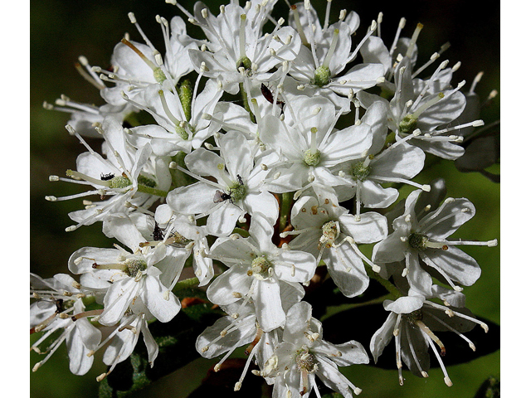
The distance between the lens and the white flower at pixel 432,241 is 89 mm.
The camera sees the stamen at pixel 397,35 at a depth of 102 mm.
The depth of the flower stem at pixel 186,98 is 93 mm.
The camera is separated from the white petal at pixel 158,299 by 84 mm.
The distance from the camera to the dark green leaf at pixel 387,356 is 101 mm.
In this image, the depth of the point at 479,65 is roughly 129 mm.
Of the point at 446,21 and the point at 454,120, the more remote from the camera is the point at 446,21.
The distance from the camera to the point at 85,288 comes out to 90 mm.
